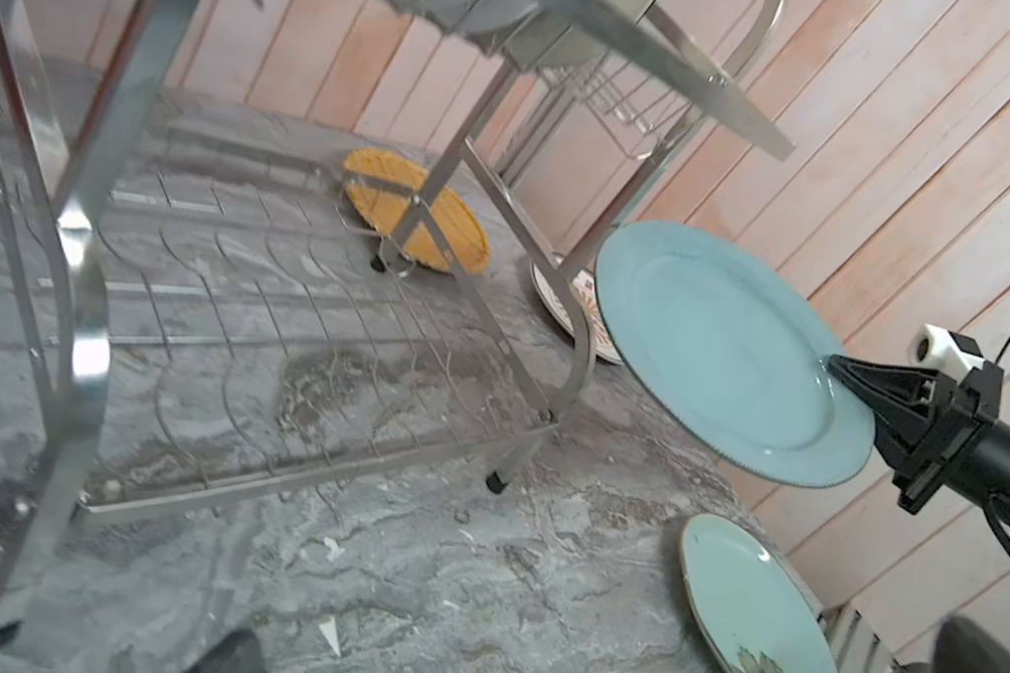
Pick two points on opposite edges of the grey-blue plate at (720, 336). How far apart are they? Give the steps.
Physical span ≈ 21.7 cm
Opposite edges: (607, 240), (862, 465)
Span in the image = √((862 − 607)² + (465 − 240)²) = 340 px
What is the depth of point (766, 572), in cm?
69.0
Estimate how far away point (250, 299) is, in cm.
49.7
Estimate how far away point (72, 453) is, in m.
0.233
